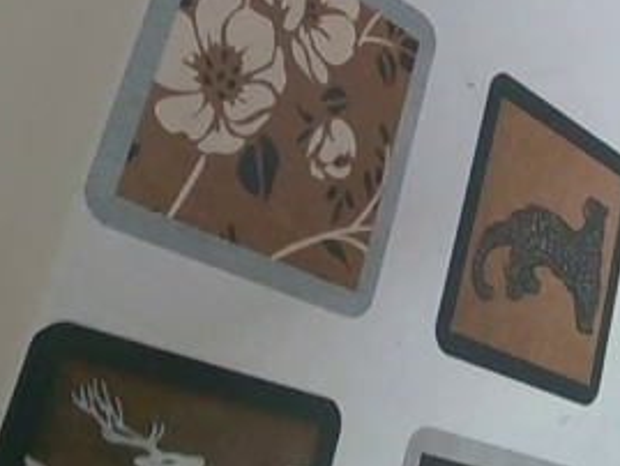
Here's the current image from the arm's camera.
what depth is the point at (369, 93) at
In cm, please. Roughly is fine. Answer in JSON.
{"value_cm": 11}
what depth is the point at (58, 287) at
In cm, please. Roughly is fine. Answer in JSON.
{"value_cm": 8}
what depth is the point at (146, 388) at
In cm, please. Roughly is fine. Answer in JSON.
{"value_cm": 9}
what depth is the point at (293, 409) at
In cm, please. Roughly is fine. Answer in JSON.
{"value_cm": 10}
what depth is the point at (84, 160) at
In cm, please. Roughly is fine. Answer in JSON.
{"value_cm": 9}
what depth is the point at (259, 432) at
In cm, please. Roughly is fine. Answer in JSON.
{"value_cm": 10}
